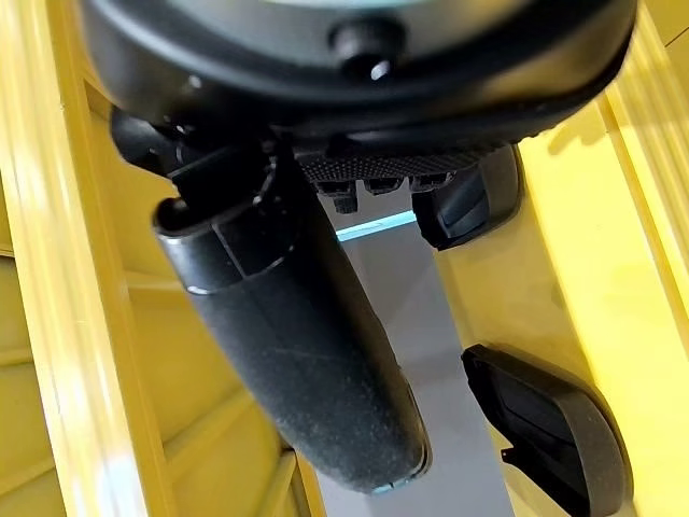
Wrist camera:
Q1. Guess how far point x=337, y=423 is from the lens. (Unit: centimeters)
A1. 7.3

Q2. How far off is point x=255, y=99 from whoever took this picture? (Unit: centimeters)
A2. 4.8

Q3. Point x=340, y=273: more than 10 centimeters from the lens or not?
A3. no

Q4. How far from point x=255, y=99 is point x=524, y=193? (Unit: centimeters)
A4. 33.0

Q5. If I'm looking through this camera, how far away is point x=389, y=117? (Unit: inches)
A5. 2.1

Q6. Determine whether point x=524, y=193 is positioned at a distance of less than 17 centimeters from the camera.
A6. no

